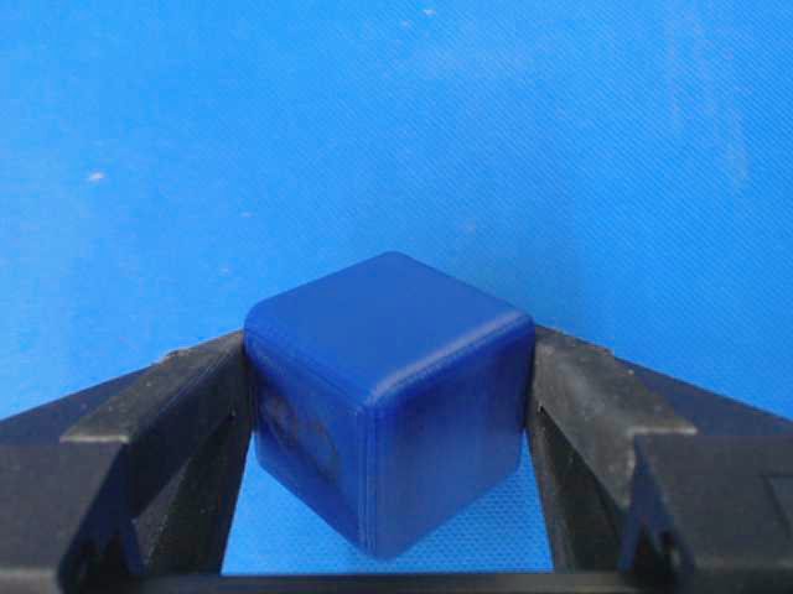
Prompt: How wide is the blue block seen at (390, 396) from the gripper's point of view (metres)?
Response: 0.056

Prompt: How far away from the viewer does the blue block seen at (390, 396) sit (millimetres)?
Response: 124

